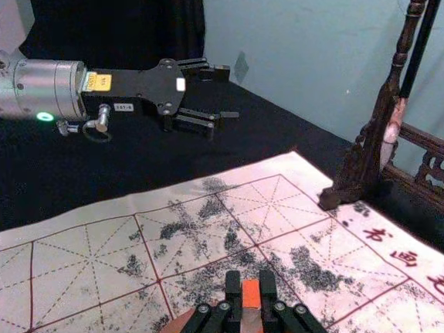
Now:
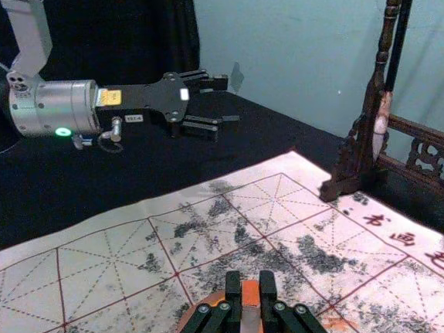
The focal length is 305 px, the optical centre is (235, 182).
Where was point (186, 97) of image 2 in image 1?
[182, 88]
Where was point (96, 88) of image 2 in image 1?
[85, 71]
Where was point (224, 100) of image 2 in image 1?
[224, 93]
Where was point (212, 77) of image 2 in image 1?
[213, 67]
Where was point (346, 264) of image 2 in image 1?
[341, 282]
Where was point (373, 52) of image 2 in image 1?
[390, 52]
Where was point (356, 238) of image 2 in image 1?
[354, 253]
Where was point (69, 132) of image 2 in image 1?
[51, 117]
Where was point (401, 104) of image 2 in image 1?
[414, 111]
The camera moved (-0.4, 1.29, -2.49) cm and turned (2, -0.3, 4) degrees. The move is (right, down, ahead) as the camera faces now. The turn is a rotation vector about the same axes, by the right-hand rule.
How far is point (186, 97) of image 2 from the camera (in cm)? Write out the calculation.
Same point in image 1: (182, 88)
Lens distortion: small
Without the rotation = (182, 88) rotated by (-2, 0.3, -4) degrees = (178, 103)
Shift in x = 178 - 186 = -8 px, too small to triangulate
Depth ≈ 32.8 cm
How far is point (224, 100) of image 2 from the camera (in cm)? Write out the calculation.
Same point in image 1: (224, 93)
Lens distortion: small
Without the rotation = (224, 93) rotated by (-2, 0.3, -4) degrees = (220, 105)
Shift in y = 105 - 100 = 5 px, too small to triangulate
Depth ≈ 75.4 cm
